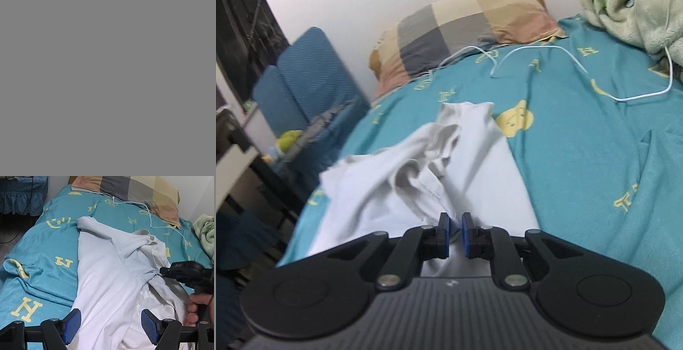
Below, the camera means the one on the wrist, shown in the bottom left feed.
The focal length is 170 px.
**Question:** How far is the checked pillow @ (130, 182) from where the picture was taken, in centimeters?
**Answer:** 93.8 cm

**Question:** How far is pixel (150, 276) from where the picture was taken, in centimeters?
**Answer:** 38.5 cm

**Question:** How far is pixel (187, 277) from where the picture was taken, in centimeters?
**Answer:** 31.5 cm

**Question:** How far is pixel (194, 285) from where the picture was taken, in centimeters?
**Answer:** 31.5 cm

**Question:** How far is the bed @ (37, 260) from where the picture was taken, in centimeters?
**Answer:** 33.0 cm

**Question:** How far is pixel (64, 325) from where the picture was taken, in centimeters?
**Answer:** 10.3 cm

